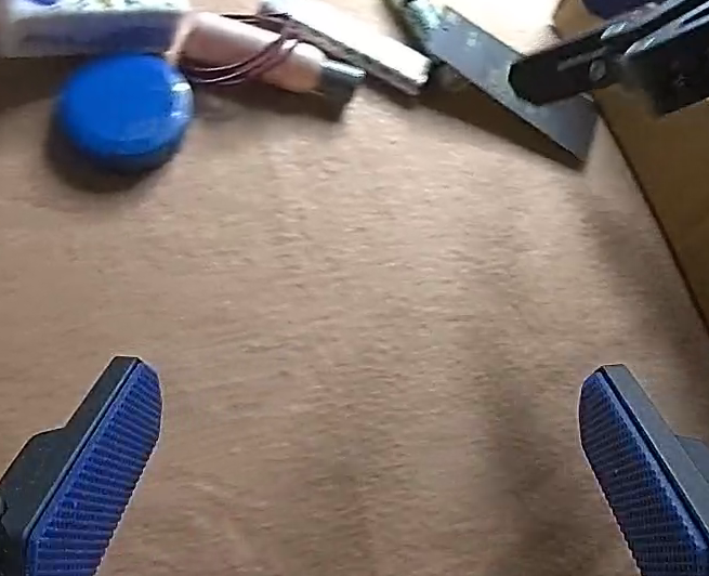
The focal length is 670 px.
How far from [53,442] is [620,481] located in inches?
3.38

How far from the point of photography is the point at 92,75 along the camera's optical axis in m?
0.23

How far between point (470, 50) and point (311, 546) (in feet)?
0.75

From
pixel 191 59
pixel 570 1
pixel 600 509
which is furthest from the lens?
pixel 570 1

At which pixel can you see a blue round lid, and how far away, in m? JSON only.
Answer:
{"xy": [121, 109], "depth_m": 0.228}

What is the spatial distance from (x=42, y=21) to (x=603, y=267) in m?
0.25

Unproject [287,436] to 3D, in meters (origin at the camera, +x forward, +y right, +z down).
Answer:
(0.211, -0.021, 0.048)

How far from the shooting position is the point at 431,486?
0.22 metres

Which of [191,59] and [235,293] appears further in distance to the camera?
[191,59]

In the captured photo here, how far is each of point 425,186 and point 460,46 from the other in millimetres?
79

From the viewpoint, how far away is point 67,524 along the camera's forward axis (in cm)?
8.1

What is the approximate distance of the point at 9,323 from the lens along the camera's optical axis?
7.75 inches

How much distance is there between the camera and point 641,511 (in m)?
0.09

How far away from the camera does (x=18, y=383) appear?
0.19m

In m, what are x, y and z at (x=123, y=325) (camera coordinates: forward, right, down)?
(0.209, -0.075, 0.014)

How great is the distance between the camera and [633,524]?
0.09 m

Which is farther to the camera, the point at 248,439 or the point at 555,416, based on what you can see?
the point at 555,416

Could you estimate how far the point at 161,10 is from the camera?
0.774 feet
